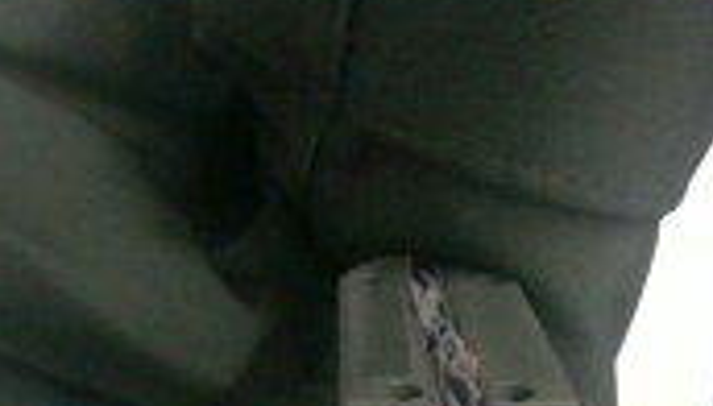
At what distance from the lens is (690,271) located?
8.09 inches

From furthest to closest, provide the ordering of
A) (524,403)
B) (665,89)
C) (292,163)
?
(292,163) > (665,89) > (524,403)

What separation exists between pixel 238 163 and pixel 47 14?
38 mm

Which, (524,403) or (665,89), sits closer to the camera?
(524,403)

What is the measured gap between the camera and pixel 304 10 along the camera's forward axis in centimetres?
10.8

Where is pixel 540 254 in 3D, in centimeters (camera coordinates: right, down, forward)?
(2.3, 0.7, 11.1)

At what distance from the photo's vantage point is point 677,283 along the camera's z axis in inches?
7.92

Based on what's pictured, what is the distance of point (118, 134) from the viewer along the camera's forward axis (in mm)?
133

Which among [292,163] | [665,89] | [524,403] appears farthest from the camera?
[292,163]

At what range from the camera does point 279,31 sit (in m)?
0.113

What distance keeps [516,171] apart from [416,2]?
0.072 feet

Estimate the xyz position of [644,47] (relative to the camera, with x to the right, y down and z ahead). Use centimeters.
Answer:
(3.1, -1.6, 9.8)

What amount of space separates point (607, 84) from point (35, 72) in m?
0.084

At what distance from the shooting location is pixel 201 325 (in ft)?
0.369

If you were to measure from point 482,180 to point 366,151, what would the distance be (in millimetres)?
15

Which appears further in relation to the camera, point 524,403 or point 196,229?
point 196,229

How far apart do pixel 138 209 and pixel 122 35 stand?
3.8 centimetres

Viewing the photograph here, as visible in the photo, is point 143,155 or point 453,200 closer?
point 453,200

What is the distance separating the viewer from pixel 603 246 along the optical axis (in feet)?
0.377

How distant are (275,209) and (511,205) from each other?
0.037 metres

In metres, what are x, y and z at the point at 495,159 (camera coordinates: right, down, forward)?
(0.016, -0.005, 0.104)

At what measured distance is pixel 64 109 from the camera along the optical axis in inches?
5.18

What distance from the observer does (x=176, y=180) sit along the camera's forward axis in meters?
0.134
